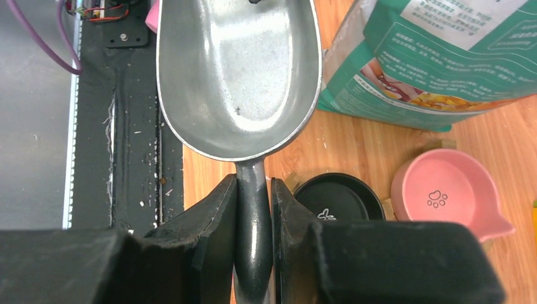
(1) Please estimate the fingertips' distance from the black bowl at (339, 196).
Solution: about 0.25m
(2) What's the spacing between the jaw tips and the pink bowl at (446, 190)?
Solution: about 0.34m
